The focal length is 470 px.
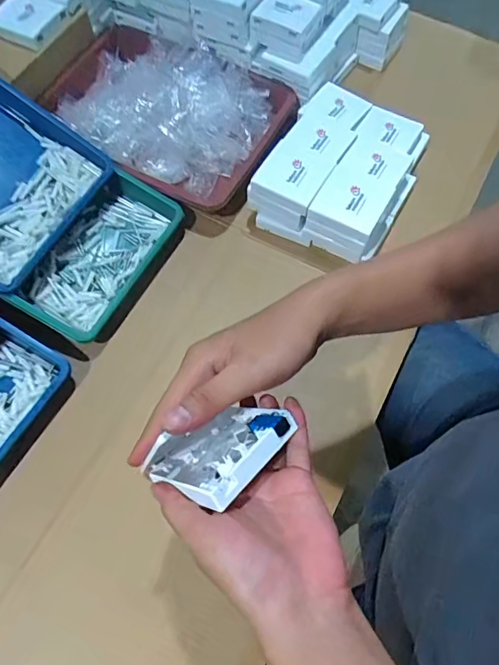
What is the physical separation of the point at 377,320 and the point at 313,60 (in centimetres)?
52.0

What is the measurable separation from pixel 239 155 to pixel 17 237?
34.0 cm

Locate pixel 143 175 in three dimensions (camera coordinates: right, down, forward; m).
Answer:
(-0.146, -0.216, 0.648)

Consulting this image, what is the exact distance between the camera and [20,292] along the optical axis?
0.59m

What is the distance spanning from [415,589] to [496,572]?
87 millimetres

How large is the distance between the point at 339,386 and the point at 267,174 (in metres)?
0.28

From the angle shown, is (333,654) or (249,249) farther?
(249,249)

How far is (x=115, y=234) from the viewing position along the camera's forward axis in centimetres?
64.8

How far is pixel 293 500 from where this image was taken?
12.52 inches

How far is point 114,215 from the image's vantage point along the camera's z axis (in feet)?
2.15

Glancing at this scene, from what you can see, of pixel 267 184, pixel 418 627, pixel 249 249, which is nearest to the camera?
pixel 418 627

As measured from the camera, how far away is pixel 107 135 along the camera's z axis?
0.67 metres

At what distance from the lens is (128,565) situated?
57.0 centimetres

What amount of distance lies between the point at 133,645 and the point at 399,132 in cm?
73.6

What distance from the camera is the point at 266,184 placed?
1.984 feet

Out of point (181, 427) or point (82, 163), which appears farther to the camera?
point (82, 163)

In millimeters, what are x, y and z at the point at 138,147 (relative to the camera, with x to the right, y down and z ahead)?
(-159, -266, 673)

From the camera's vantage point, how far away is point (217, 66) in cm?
70.6

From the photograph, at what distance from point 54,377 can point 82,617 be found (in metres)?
0.27

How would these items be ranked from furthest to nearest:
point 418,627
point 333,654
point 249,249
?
point 249,249, point 418,627, point 333,654

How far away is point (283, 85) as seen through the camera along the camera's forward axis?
2.326 feet

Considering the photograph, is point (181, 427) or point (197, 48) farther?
point (197, 48)

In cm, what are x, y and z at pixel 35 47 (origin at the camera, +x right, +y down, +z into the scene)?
(-30.6, -40.8, 67.0)
